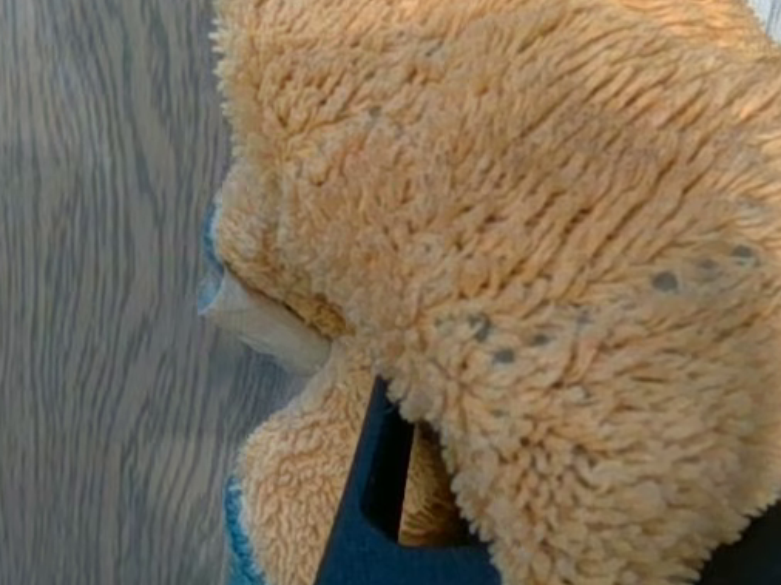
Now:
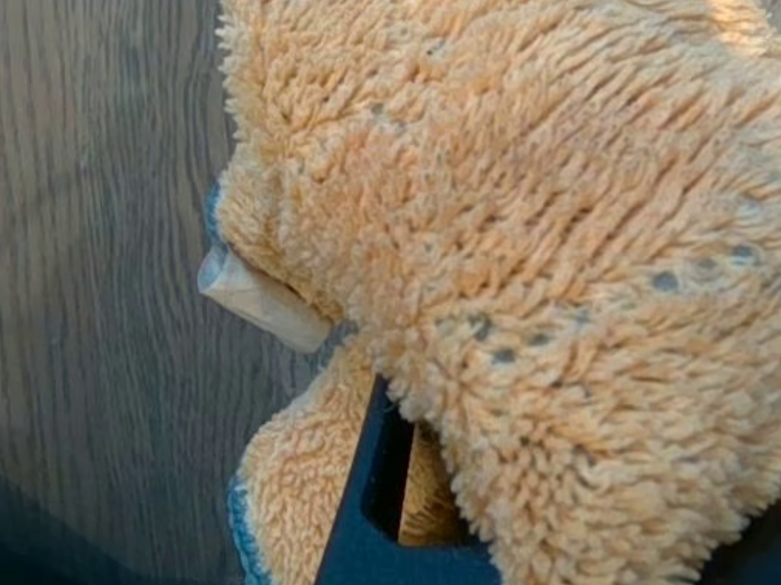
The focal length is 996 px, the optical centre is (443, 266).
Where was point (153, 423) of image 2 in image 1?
out of view
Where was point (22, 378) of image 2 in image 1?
out of view
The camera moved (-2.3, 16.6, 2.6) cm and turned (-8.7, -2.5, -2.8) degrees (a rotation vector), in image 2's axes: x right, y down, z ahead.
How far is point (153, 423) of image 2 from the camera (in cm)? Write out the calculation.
Same point in image 1: out of view, so can't triangulate
Depth by eye ≈ 47.8 cm
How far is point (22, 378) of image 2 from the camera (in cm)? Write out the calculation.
Same point in image 1: out of view, so can't triangulate
Depth by eye ≈ 47.1 cm
